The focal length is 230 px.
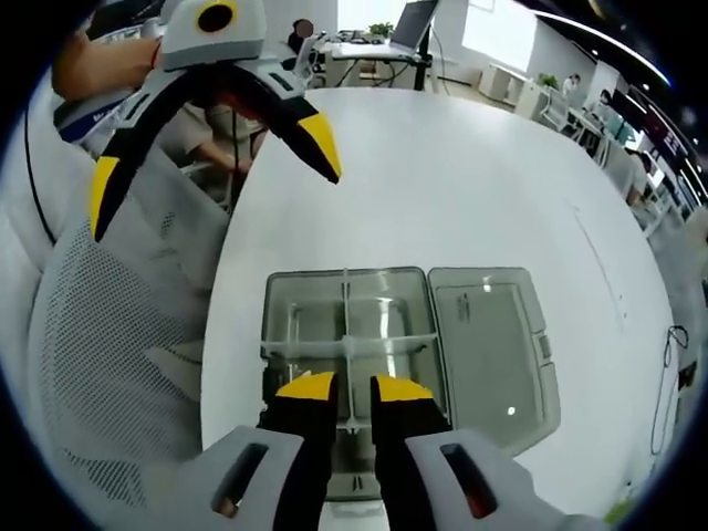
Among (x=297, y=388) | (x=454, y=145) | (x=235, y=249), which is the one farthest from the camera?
(x=454, y=145)

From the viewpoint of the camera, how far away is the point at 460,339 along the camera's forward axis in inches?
6.25

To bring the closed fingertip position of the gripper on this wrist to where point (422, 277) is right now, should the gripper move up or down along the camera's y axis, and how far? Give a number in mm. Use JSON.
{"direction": "up", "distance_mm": 57}

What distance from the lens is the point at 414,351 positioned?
17.5 cm

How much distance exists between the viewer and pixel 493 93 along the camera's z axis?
2767 mm

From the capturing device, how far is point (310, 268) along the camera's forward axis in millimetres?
221

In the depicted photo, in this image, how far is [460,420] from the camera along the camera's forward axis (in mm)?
127

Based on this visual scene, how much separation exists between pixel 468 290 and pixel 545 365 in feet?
0.347

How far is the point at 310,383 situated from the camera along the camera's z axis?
3.80 inches

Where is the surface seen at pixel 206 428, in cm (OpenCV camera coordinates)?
(-13.0, 13.9, 13.8)

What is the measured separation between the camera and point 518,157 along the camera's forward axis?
35.9cm

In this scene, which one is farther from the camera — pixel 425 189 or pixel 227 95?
pixel 425 189

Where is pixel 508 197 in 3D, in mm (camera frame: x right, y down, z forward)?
(231, -109, 285)

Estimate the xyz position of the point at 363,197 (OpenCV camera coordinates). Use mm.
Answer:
(10, -87, 271)

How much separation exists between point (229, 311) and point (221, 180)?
81.6 centimetres

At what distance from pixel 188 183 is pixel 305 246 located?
15.8 centimetres

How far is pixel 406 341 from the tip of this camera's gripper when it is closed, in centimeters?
3.8

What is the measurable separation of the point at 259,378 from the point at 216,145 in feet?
2.500

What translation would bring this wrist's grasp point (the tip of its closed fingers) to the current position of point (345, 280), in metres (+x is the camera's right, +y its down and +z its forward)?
(-0.011, -0.054, 0.047)

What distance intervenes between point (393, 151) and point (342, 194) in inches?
5.14

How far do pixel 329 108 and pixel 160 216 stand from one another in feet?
1.362

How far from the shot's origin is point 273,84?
0.382ft

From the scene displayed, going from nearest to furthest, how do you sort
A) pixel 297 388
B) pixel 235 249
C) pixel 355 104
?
pixel 297 388 < pixel 235 249 < pixel 355 104

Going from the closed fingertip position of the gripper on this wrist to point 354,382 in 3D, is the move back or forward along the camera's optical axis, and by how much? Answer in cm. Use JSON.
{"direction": "forward", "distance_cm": 4.2}

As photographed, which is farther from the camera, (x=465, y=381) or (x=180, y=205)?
(x=180, y=205)

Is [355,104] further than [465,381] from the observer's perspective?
Yes

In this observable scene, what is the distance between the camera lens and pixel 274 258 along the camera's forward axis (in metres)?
0.227
